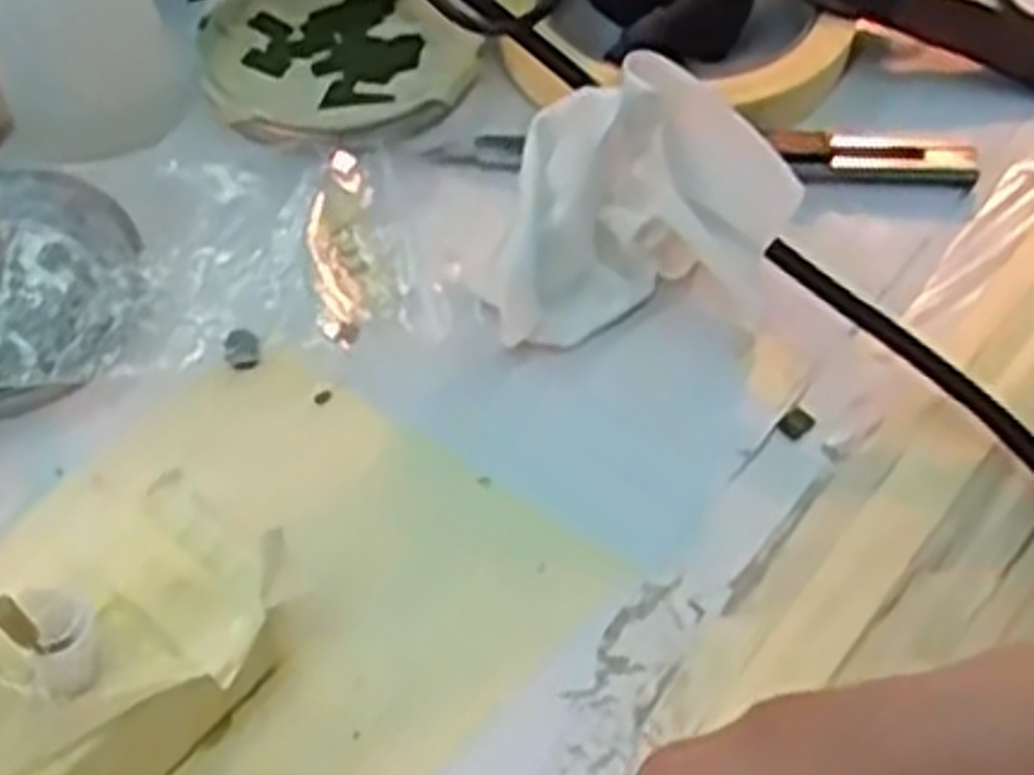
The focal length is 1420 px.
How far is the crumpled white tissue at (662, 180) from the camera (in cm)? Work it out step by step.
Edge pixels: (517, 198), (801, 198)
Physical size ≈ 6.7 cm
Size in the image = 801 - 517 = 284 px
Depth = focal length · physical size / size in the image = 1420 · 6.7 / 284 = 33.5 cm
